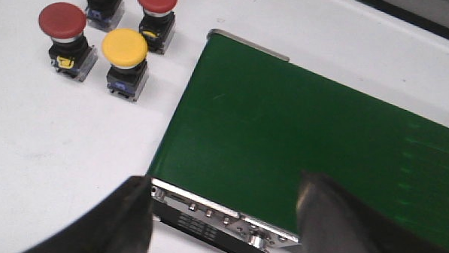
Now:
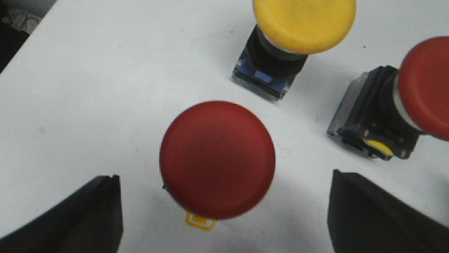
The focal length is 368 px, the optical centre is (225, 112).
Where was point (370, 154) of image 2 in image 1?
[162, 53]
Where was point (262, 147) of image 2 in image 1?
[79, 16]
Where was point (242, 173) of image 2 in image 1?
[71, 24]
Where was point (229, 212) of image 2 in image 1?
[67, 36]
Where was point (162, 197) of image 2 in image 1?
[54, 79]
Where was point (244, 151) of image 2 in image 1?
[71, 17]
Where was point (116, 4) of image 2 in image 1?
out of view
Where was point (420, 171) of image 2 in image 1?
[188, 58]
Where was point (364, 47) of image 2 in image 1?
hidden
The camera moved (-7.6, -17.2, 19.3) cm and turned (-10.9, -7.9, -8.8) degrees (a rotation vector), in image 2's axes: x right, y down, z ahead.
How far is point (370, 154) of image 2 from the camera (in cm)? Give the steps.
In image 1: (162, 53)
Lens distortion: small
Corrected for the turn = (162, 53) rotated by (10.9, 7.9, 8.8) degrees = (227, -26)
Shift in y = -26 − 154 = -180 px
Pixels from centre = -26 − 112 = -138 px
Depth = (focal length × move down − pixels from centre × move ahead) ÷ shift = (368 × (-17.2) − (-138) × 19.3) ÷ (-180) = (-6329.6 − (-2663.4)) ÷ (-180) = -3666.2 ÷ (-180) = 20.4 cm
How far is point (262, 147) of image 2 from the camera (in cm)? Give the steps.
In image 1: (79, 16)
Lens distortion: small
Corrected for the turn = (79, 16) rotated by (10.9, 7.9, 8.8) degrees = (148, -76)
Shift in y = -76 − 147 = -223 px
Pixels from centre = -76 − 112 = -188 px
Depth = (focal length × move down − pixels from centre × move ahead) ÷ shift = (368 × (-17.2) − (-188) × 19.3) ÷ (-223) = (-6329.6 − (-3628.4)) ÷ (-223) = -2701.2 ÷ (-223) = 12.1 cm
